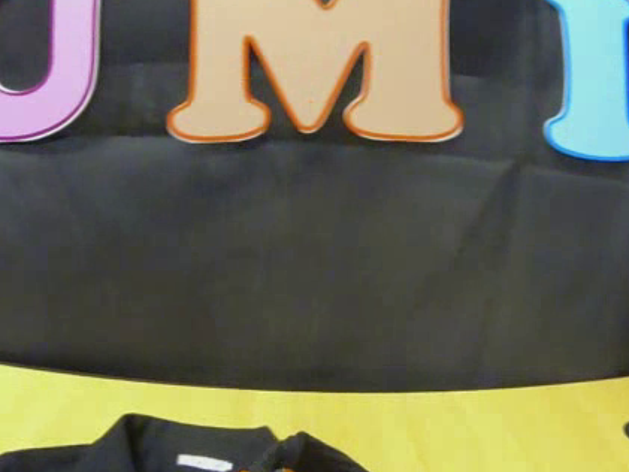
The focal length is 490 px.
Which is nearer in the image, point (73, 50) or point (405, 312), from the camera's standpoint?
point (73, 50)

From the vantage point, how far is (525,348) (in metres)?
0.672

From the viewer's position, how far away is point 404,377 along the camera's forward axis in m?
0.675

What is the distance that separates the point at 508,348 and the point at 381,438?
10.81 inches

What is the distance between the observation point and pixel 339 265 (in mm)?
630

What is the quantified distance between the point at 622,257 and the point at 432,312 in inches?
12.51

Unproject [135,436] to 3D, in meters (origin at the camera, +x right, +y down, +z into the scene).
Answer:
(-0.191, 0.243, 0.464)

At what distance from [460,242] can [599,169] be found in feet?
0.802

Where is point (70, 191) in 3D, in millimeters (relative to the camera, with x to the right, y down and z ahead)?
(-307, -74, 576)

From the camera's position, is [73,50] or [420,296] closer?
[73,50]

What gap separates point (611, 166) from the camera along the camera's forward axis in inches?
23.86

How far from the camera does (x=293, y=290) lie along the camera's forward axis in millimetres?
634

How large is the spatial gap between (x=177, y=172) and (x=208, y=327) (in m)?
0.239

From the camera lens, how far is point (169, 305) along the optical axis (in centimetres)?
62.9

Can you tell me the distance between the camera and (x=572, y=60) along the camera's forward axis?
571 millimetres

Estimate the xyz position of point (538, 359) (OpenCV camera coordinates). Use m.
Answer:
(0.348, 0.197, 0.677)

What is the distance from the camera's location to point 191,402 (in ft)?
1.838

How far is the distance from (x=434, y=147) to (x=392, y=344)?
0.997 ft

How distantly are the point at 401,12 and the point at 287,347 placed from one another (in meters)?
0.519

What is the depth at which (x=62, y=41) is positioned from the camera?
0.515 meters
